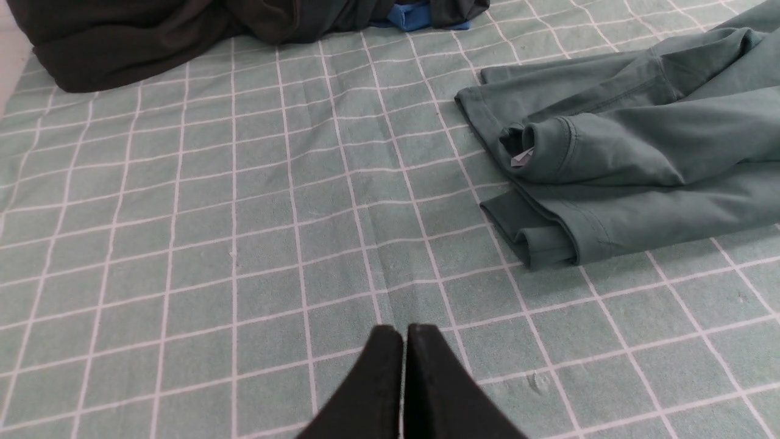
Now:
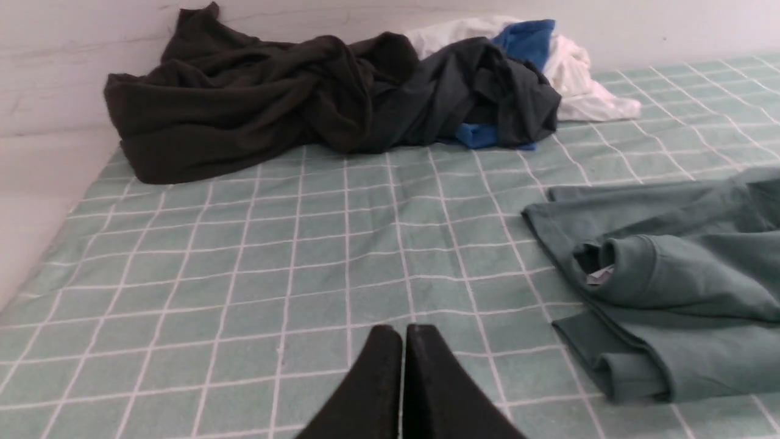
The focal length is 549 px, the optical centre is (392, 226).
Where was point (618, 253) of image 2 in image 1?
[537, 137]
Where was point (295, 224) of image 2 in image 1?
[232, 126]
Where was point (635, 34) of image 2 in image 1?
out of view
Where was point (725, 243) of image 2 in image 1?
[636, 117]
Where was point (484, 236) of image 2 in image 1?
[419, 124]
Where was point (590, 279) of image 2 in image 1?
[513, 162]
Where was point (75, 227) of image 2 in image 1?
[6, 146]
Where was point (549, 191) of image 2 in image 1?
[481, 73]
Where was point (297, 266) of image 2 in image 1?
[239, 169]
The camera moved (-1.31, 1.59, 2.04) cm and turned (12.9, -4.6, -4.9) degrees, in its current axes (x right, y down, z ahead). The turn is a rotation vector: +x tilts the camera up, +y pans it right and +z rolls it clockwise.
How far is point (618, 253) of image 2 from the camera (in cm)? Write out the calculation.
Match in image 1: (537, 137)
Lens distortion: small
Without the rotation = (537, 137) rotated by (-12.9, 4.6, 4.9) degrees = (586, 275)
Parallax in x = 586 - 618 = -32 px
Pixels from centre = 586 - 392 = 194 px
Depth = (focal length * move right - pixels from centre * move ahead) / parallax = (549 * (-1.31) - 194 * 2.04) / (-32) = (-719.19 - 395.76) / (-32) = -1114.95 / (-32) = 34.8 cm
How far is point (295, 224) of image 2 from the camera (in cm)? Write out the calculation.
Match in image 1: (232, 126)
Lens distortion: small
Without the rotation = (232, 126) rotated by (-12.9, 4.6, 4.9) degrees = (285, 240)
Parallax in y = 240 - 224 = 16 px
Pixels from centre = 240 - 226 = 14 px
Depth = (focal length * move down - pixels from centre * move ahead) / parallax = (549 * 1.59 - 14 * 2.04) / 16 = (872.91 - 28.56) / 16 = 844.35 / 16 = 52.8 cm
